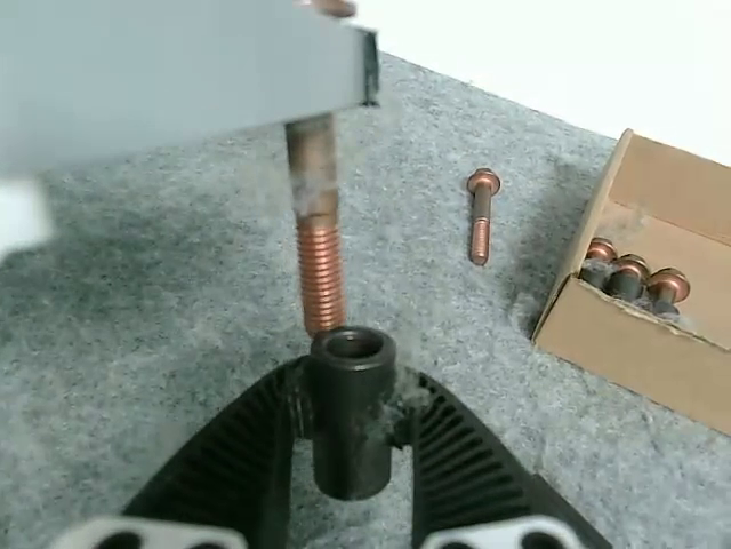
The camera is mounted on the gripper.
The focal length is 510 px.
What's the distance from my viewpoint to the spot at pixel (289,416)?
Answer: Approx. 10.6 centimeters.
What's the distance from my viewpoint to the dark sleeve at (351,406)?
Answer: Approx. 10.4 centimeters.
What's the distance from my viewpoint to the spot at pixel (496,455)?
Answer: Approx. 9.0 centimeters.
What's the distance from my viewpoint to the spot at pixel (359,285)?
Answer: Approx. 26.0 centimeters.
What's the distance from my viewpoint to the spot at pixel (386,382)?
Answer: Approx. 10.5 centimeters.
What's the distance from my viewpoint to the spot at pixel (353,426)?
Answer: Approx. 10.5 centimeters.
